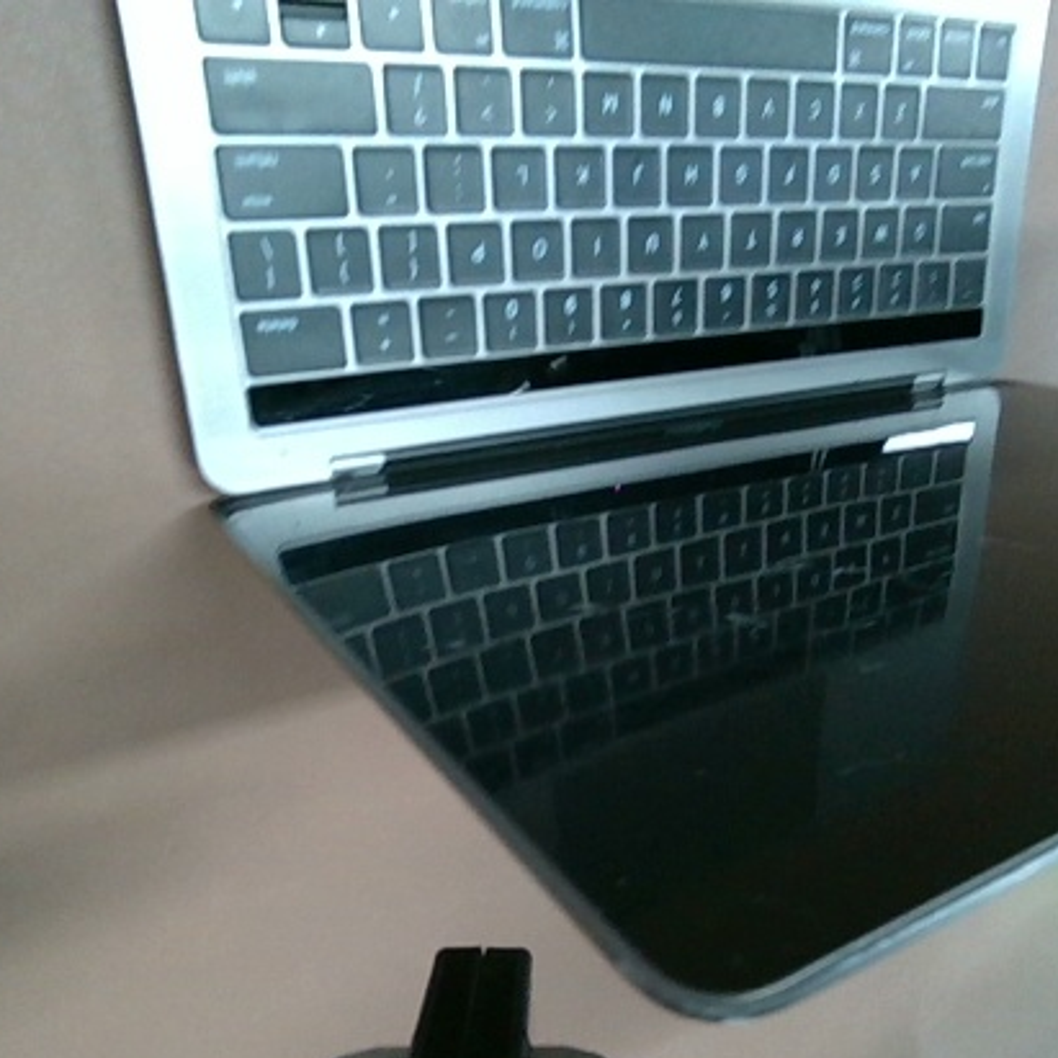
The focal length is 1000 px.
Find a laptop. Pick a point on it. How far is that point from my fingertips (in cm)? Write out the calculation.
Where the fingertips would meet: pixel (483, 1006), depth: about 16.4 cm
Laptop: pixel (593, 310), depth: about 29.1 cm
Ahead = object depth - fingertip depth = 29.1 - 16.4 = 12.7 cm
Right of the fingertips: about 2.4 cm
Down from the fingertips: about -15.5 cm
Distance = sqrt(ahead^2 + right^2 + down^2) = sqrt(12.7^2 + 2.4^2 + (-15.5)^2) = 20.2 cm
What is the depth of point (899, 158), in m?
0.33
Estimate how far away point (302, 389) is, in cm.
25.7
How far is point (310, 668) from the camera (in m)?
0.29
